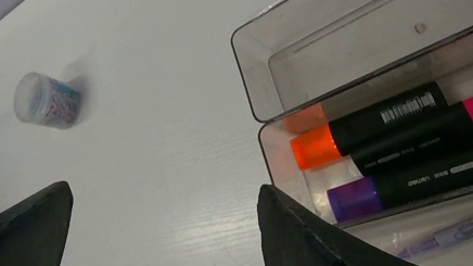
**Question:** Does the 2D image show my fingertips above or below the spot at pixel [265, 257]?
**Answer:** Above.

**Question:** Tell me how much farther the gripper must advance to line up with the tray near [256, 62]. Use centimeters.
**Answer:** 18.5 cm.

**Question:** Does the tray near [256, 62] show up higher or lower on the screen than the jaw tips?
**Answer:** Higher.

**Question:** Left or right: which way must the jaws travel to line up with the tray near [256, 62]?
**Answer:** Right.

